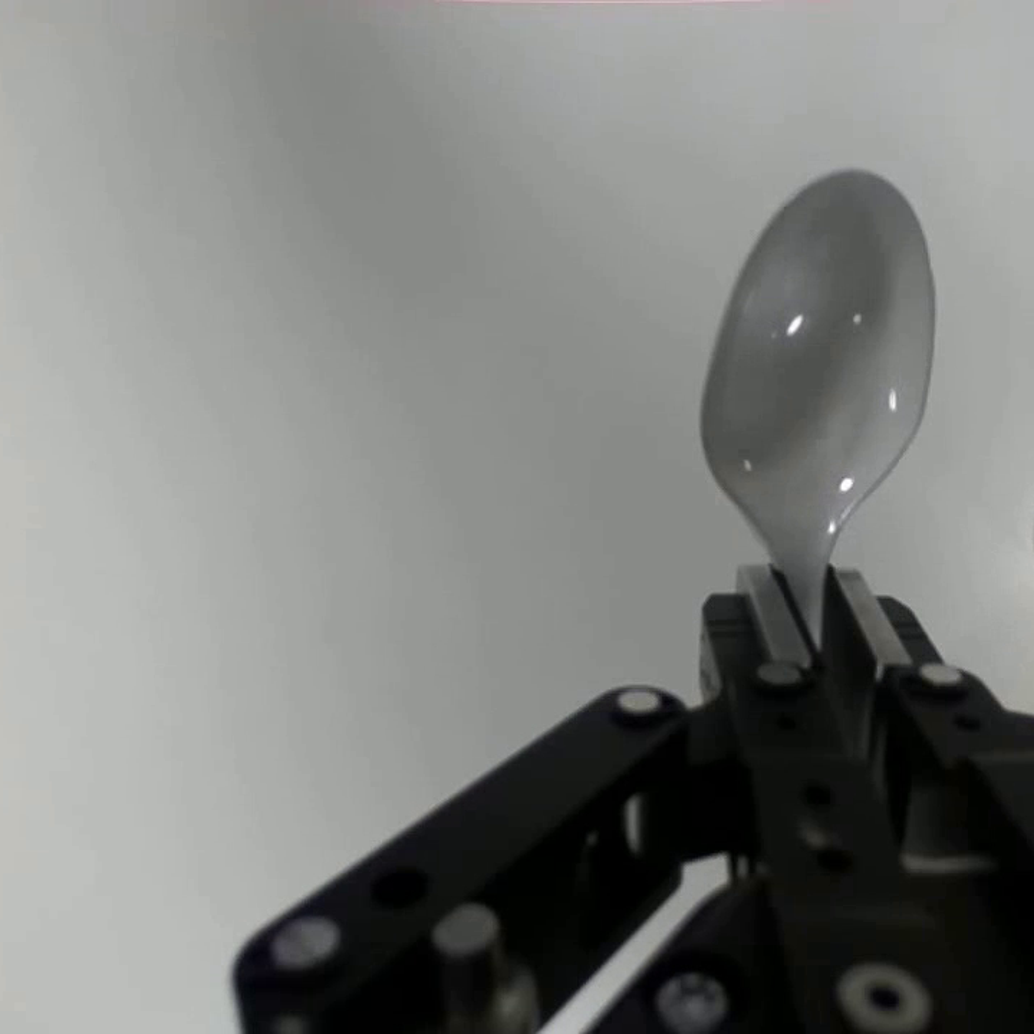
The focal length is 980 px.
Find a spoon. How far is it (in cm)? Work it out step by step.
Position in the image: (817, 375)
Edge pixels: (709, 362), (915, 430)
Span in pixels = √((915 − 709)² + (430 − 362)²) = 217 px
Actual span ≈ 3.8 cm
Depth = focal length × actual span / span in pixels = 980 × 3.8 / 217 = 17.2 cm
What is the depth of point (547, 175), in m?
0.343
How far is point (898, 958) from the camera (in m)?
0.074
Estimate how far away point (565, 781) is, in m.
0.105
